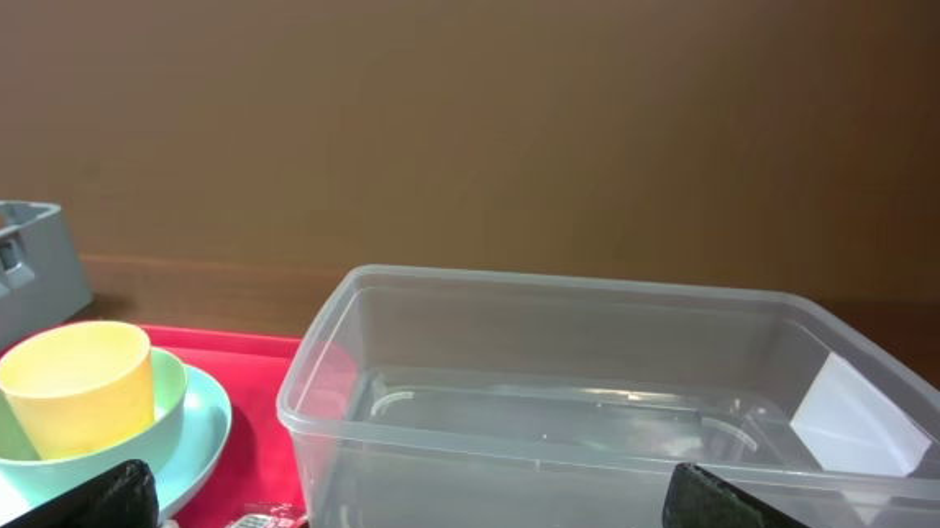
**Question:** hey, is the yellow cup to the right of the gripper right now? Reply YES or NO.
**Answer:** NO

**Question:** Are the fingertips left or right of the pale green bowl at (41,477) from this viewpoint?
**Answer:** right

